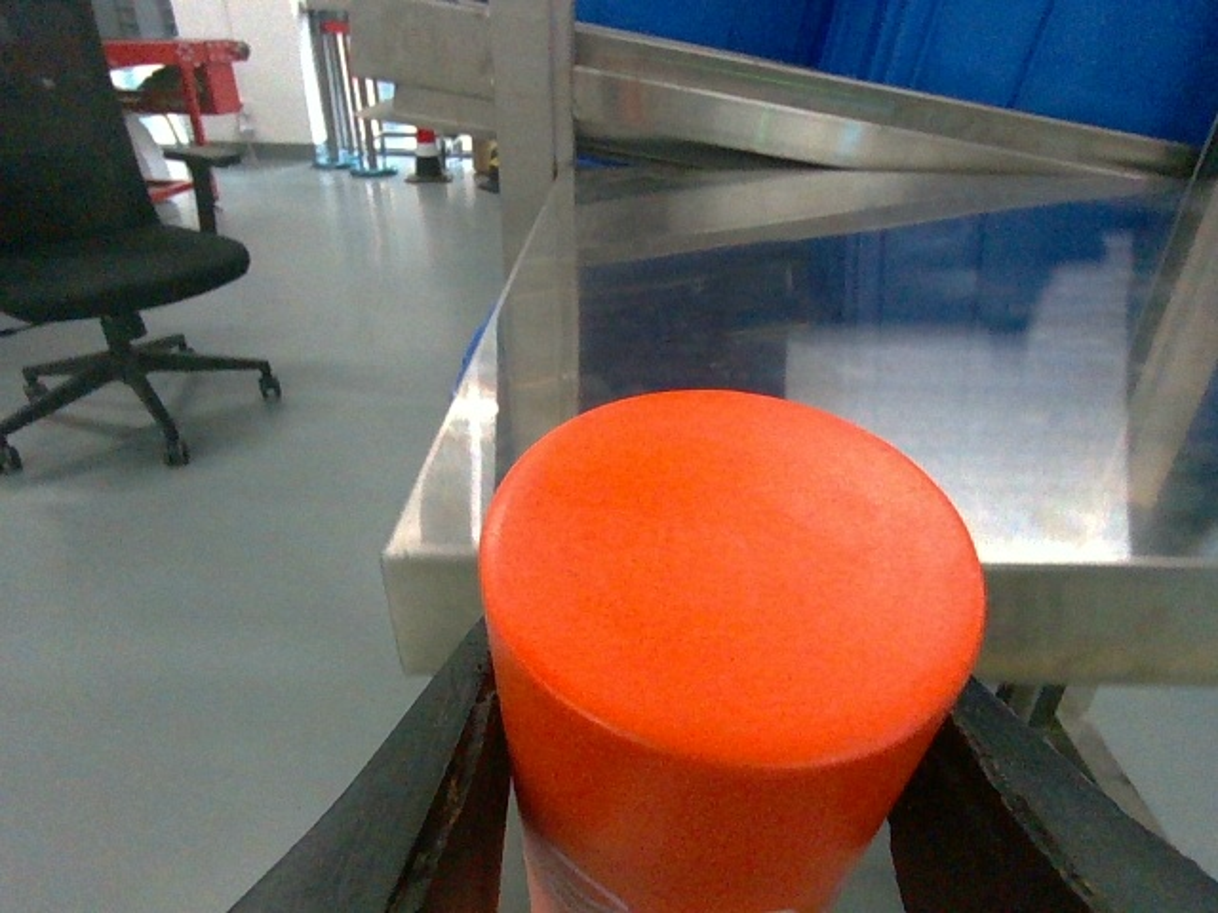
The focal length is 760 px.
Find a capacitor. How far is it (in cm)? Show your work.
Location: (731, 588)
Edge pixels: (491, 651), (979, 651)
Size in the image = 979 − 491 = 488 px
Physical size ≈ 4.1 cm
Distance = focal length × physical size / size in the image = 760 × 4.1 / 488 = 6.4 cm
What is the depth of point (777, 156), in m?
0.666
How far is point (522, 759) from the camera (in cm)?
7.3
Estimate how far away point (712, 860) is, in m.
0.065
